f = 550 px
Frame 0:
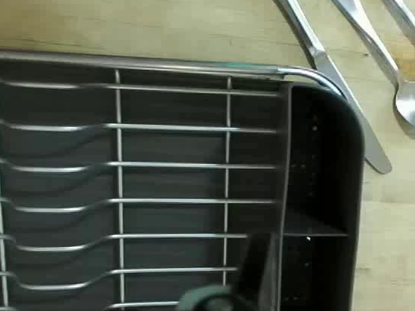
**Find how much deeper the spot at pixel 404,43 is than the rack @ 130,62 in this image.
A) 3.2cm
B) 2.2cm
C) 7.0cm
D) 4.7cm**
C

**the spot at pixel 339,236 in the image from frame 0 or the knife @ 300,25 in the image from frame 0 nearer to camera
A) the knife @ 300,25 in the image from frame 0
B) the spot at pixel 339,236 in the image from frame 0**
B

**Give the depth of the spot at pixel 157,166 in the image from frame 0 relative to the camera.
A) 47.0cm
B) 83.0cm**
A

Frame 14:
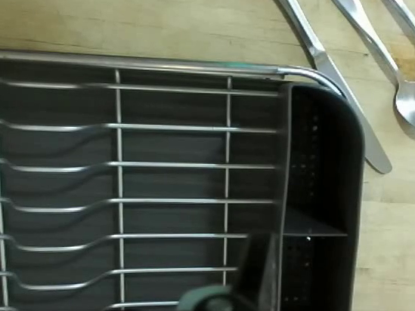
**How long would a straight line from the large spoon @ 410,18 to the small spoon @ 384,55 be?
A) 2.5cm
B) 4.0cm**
B

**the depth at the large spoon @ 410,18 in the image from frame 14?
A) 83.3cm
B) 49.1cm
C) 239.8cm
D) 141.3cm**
B

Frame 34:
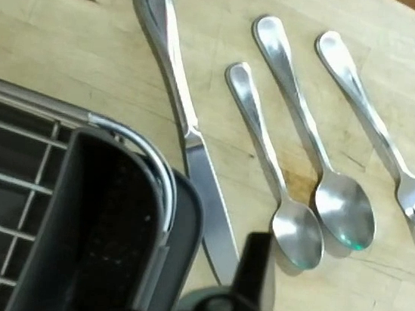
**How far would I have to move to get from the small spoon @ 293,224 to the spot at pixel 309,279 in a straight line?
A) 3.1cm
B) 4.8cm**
B

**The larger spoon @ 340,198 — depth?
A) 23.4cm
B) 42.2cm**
B

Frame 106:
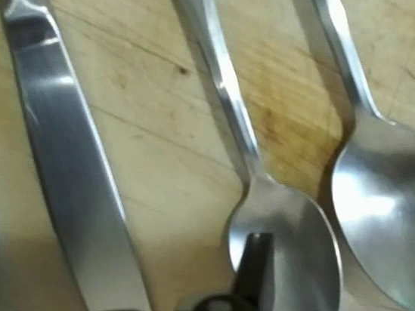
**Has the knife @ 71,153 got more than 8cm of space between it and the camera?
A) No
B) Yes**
B

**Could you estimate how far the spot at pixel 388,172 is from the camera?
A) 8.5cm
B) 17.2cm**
B

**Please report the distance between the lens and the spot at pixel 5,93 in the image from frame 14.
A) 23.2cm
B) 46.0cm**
B

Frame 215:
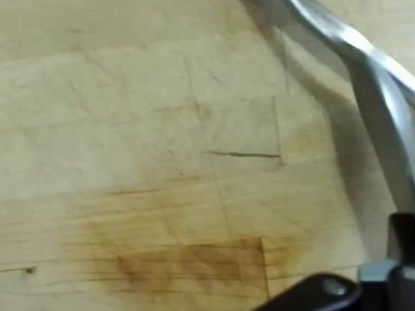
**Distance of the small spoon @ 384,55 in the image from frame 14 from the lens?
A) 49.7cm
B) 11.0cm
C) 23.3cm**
A

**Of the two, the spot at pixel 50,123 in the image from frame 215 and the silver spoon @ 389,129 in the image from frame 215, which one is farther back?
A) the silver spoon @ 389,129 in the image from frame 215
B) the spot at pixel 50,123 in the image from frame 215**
B

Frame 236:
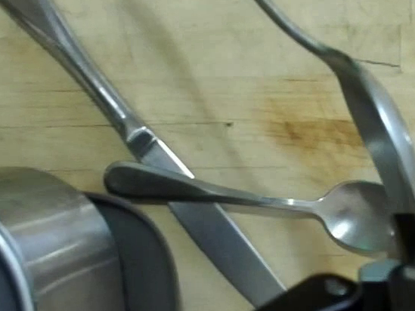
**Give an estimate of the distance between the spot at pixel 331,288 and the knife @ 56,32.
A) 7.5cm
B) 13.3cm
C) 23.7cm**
C

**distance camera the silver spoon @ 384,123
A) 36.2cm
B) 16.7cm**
B

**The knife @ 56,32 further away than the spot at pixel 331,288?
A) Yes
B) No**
A

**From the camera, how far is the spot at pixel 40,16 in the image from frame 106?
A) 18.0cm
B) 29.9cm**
A

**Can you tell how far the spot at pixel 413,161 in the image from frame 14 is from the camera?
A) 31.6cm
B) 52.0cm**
B

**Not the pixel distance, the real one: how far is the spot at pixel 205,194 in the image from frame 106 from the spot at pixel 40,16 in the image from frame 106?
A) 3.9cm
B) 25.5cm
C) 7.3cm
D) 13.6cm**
C

